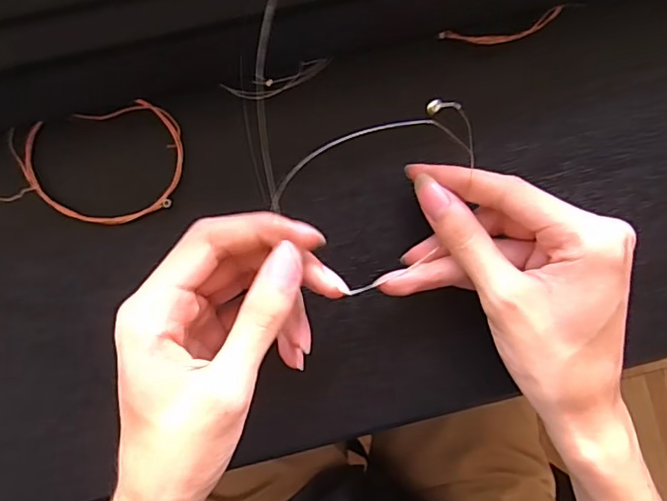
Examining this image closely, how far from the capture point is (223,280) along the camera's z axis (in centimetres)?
23.9

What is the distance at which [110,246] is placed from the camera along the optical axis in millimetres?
269

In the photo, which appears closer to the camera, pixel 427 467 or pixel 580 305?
pixel 580 305

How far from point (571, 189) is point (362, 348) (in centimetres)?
13.9

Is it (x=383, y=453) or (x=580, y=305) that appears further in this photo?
(x=383, y=453)

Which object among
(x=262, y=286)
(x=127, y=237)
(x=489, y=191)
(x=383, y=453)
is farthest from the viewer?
(x=383, y=453)

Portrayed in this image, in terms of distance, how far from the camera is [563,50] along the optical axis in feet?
0.916

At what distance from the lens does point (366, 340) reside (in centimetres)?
28.6

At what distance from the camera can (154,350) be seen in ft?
0.677

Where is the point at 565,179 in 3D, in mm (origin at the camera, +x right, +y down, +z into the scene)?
(123, -37, 283)

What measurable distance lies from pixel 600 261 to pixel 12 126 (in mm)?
273

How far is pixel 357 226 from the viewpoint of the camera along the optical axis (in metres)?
0.275

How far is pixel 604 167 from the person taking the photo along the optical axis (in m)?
0.286

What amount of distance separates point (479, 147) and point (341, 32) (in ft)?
0.296

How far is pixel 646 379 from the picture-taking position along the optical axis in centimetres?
99.8

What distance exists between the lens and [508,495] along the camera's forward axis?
44.6cm

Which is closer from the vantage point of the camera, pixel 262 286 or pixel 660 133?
pixel 262 286

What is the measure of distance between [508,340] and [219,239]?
0.135m

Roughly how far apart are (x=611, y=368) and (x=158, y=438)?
192mm

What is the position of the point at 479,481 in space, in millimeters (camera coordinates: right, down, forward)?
(123, 194, 443)

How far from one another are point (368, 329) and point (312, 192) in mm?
78

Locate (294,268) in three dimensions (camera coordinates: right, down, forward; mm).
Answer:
(-16, 8, 223)

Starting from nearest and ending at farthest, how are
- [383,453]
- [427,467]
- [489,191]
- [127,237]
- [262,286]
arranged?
[262,286]
[489,191]
[127,237]
[427,467]
[383,453]
